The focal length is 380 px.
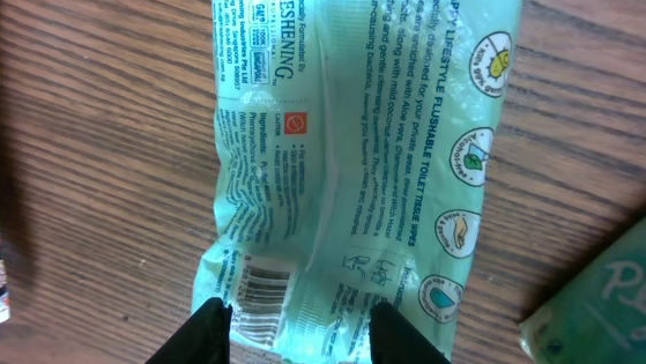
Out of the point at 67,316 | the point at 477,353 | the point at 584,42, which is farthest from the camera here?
the point at 67,316

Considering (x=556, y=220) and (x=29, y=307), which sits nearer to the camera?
(x=556, y=220)

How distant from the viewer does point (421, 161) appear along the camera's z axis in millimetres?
81

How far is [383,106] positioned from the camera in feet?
0.264

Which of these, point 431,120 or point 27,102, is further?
point 27,102

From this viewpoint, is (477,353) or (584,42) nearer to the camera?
(584,42)

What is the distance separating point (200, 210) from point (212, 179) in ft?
0.039

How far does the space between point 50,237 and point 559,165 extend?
174 mm

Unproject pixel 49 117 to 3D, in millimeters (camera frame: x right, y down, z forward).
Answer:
(-96, -23, 127)

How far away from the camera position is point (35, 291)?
0.467ft

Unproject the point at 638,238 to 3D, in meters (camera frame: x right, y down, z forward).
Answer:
(0.083, 0.015, 0.100)

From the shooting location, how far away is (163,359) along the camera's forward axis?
6.3cm

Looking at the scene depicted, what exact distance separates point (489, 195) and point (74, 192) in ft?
0.461

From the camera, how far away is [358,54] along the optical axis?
78 mm

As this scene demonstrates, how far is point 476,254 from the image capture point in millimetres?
116

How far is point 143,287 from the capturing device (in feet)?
0.443

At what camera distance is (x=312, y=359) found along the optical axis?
95 millimetres

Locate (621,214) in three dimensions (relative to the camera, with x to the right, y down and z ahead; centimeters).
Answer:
(8.5, 0.9, 10.8)

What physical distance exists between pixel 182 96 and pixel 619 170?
0.131m

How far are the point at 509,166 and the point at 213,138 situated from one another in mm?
91

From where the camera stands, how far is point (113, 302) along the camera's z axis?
13.8 cm

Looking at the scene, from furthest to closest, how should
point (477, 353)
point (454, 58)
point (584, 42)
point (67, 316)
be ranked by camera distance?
point (67, 316)
point (477, 353)
point (584, 42)
point (454, 58)

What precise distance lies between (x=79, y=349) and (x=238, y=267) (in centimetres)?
10.4
